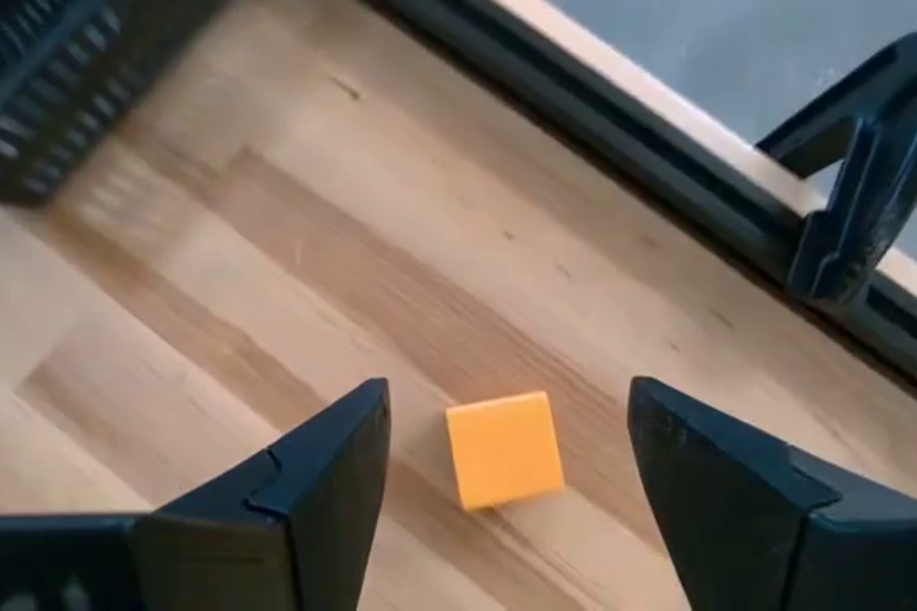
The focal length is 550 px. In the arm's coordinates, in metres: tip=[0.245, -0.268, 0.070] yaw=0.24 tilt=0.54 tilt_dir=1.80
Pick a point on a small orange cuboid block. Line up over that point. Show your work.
Small orange cuboid block: at (505, 443)
Going straight down, the gripper lands at: (499, 404)
Gap right in the picture: about 0.001 m
Gap up in the picture: about -0.012 m
Picture right, in the arm's axes = (cos(yaw), sin(yaw)) = (cos(0.24), sin(0.24)) = (0.971, 0.238)
Picture up, in the arm's axes = (-sin(yaw), cos(yaw)) = (-0.238, 0.971)
Move = gap right * picture right + gap up * picture up = 0.001 * (0.971, 0.238) + (-0.012) * (-0.238, 0.971) = (0.004, -0.011) m
Goal = tip + move = (0.245, -0.268) + (0.004, -0.011) = (0.249, -0.279) m
Distance to move = sqrt(0.004^2 + (-0.011)^2) = 0.012 m
Lined up before the move (within 0.02 m)? 0.012 < 0.02, so yes
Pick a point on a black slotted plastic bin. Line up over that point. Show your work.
Black slotted plastic bin: at (33, 68)
Going straight down, the gripper lands at: (499, 404)
Gap right in the picture: about -0.132 m
Gap up in the picture: about 0.091 m
Picture right, in the arm's axes = (cos(yaw), sin(yaw)) = (cos(0.24), sin(0.24)) = (0.971, 0.238)
Picture up, in the arm's axes = (-sin(yaw), cos(yaw)) = (-0.238, 0.971)
Move = gap right * picture right + gap up * picture up = -0.132 * (0.971, 0.238) + 0.091 * (-0.238, 0.971) = (-0.150, 0.057) m
Goal = tip + move = (0.245, -0.268) + (-0.150, 0.057) = (0.095, -0.211) m
Distance to move = sqrt((-0.150)^2 + 0.057^2) = 0.160 m
Lined up before the move (within 0.02 m)? 0.160 >= 0.02, so no
